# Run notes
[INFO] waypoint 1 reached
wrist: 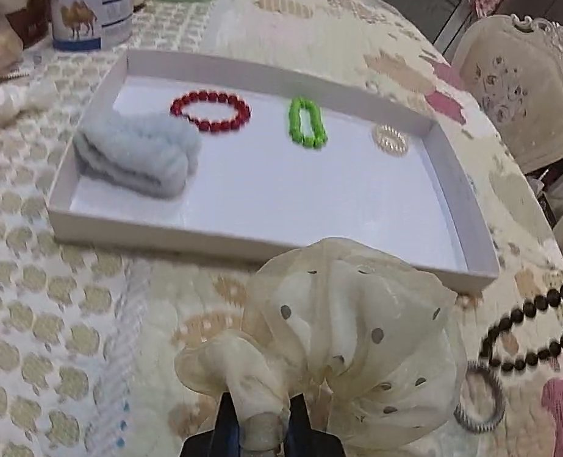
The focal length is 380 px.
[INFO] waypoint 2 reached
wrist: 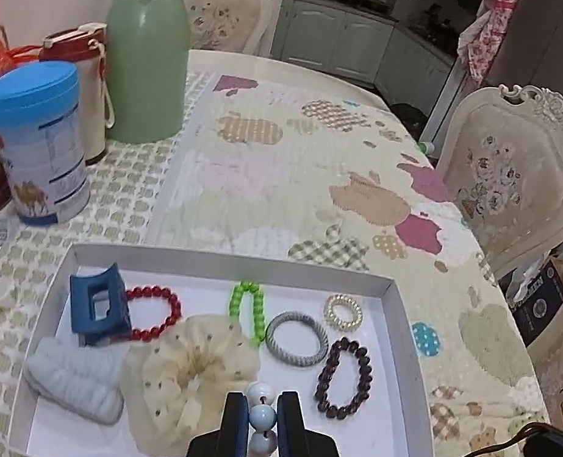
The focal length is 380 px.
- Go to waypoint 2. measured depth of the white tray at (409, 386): 31.2 centimeters
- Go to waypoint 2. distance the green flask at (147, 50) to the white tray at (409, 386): 50.8 centimeters
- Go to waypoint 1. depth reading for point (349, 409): 10.6 centimeters
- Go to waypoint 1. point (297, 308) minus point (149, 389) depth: -7.3 centimeters
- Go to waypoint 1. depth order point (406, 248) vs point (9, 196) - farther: point (406, 248)
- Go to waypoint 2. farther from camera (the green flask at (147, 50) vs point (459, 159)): point (459, 159)
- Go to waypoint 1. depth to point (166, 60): 32.9 centimeters
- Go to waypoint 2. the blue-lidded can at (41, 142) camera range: 31.6 centimeters
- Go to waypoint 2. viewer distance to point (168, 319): 32.0 centimeters
